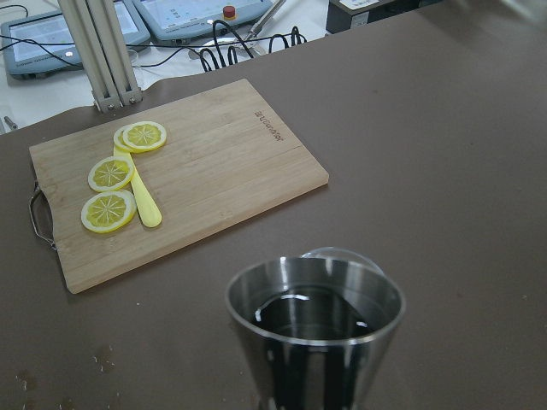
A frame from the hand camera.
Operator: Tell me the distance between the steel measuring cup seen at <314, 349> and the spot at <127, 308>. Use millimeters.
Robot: Around 285 millimeters, point to point.
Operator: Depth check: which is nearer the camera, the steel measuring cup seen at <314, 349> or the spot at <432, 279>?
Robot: Looks like the steel measuring cup seen at <314, 349>.
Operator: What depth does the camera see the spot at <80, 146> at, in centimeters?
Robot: Depth: 53.7 centimeters.
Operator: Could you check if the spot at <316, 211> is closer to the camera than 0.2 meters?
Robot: No.
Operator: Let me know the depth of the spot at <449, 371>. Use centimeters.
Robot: 38.3 centimeters, roughly.
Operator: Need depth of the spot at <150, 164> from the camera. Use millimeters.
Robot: 519 millimeters from the camera.
